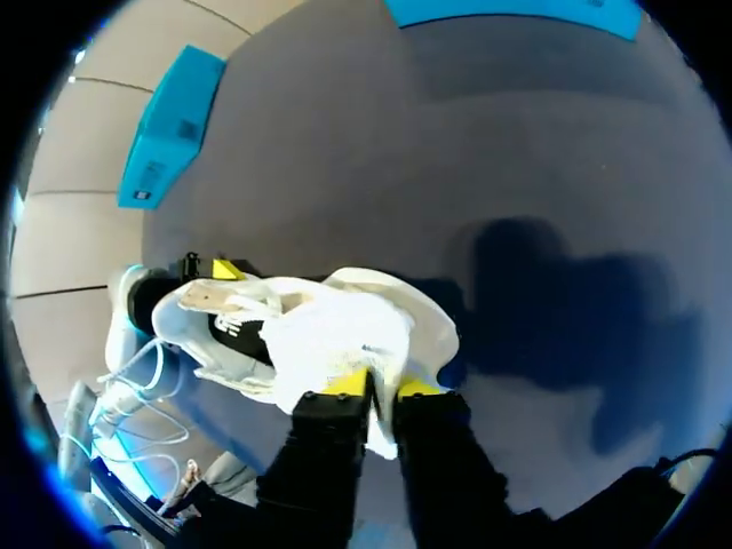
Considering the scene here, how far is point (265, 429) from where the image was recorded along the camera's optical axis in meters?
0.28

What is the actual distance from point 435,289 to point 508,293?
55 mm

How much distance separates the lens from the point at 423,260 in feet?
0.59

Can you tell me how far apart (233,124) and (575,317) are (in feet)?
1.61

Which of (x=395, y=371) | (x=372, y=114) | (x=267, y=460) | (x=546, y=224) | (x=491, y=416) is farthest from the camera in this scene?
(x=267, y=460)

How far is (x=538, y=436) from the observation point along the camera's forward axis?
14.6cm

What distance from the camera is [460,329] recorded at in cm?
17.1

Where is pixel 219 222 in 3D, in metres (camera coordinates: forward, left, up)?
(0.280, 0.233, 0.084)

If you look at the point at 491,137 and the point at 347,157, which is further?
the point at 347,157

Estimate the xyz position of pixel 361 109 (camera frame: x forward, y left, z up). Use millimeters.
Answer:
(189, 19, 166)

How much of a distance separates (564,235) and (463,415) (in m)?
0.15

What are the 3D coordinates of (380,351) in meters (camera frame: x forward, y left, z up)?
(0.114, 0.001, -0.034)

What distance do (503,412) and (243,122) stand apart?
1.559 ft

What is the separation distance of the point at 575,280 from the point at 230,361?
308 mm

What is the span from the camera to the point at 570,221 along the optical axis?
13.4cm

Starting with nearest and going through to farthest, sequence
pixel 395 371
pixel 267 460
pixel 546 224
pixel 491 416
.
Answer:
pixel 395 371 → pixel 546 224 → pixel 491 416 → pixel 267 460

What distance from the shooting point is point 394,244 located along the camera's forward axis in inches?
7.35

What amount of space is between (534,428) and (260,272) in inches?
12.47

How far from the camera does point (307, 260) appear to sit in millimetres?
219

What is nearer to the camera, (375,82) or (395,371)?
(395,371)

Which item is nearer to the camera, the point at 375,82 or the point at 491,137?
the point at 491,137

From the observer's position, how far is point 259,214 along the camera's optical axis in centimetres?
24.4

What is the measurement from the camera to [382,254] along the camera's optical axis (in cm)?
19.1
